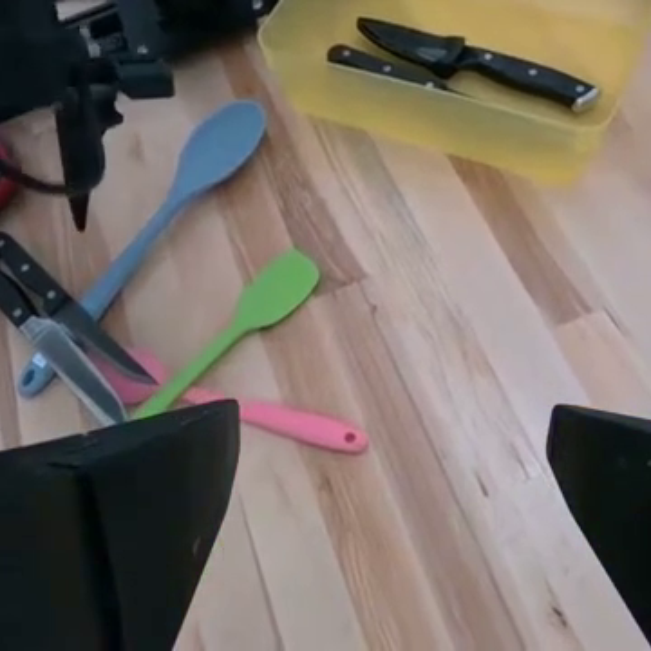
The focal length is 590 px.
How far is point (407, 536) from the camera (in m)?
0.336
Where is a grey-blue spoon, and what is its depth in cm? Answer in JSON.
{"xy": [225, 138], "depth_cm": 45.5}
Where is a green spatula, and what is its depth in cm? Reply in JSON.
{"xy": [277, 292], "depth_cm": 40.8}
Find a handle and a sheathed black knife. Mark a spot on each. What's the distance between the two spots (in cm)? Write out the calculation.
Handle: at (530, 78), depth ≈ 43.9 cm
Sheathed black knife: at (442, 55), depth ≈ 45.7 cm
Gap in the image plane ≈ 6.9 cm
Depth gap = 45.7 - 43.9 = 1.8 cm
Total distance = sqrt(gap in the image plane^2 + depth gap^2) = sqrt(6.9^2 + 1.8^2) = 7.1 cm
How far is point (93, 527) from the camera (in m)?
0.060
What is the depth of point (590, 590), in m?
0.312
